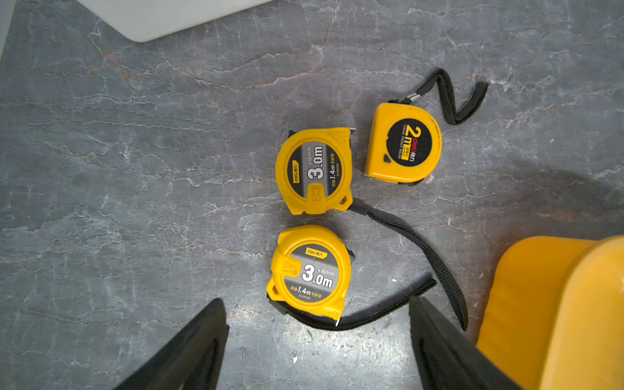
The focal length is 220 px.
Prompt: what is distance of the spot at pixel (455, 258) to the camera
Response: About 0.194 m

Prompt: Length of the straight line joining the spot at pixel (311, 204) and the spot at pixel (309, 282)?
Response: About 0.053 m

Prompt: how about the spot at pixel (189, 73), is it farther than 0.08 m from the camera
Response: Yes

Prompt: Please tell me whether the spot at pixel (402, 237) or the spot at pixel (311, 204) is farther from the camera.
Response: The spot at pixel (402, 237)

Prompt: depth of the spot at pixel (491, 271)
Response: About 0.195 m

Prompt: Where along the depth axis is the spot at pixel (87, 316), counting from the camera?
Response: About 0.181 m

